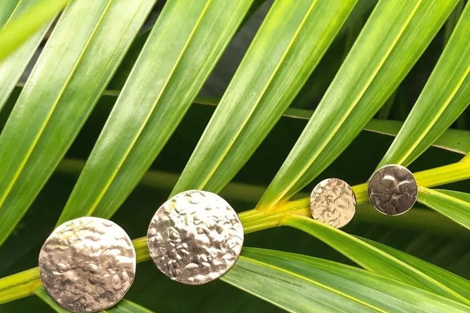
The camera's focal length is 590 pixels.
What depth would a depth sensor at the camera report for the circular gold disc at column 195, row 237?
(A) 7.9 centimetres
(B) 11.6 centimetres
(B) 11.6 centimetres
What depth would a depth sensor at the camera report for the spot at pixel column 128, row 110?
(A) 95.6 centimetres
(B) 22.4 centimetres
(C) 10.8 centimetres
(D) 46.2 centimetres
(C) 10.8 centimetres
What depth would a depth sensor at the camera report for the spot at pixel column 406, row 4?
(A) 23.9 centimetres
(B) 34.1 centimetres
(C) 16.7 centimetres
(D) 11.6 centimetres
(D) 11.6 centimetres
What depth would a depth sensor at the camera report for the spot at pixel column 257, row 284?
(A) 10.9 centimetres
(B) 6.8 centimetres
(A) 10.9 centimetres
What depth would a depth sensor at the camera report for the spot at pixel column 86, row 193?
(A) 17.2 centimetres
(B) 7.1 centimetres
(C) 4.6 centimetres
(D) 11.1 centimetres
(D) 11.1 centimetres
The circular gold disc at column 195, row 237 to the spot at pixel column 406, row 4, how far?
(A) 15.7 centimetres
(B) 9.9 centimetres
(C) 25.1 centimetres
(D) 6.2 centimetres
(D) 6.2 centimetres
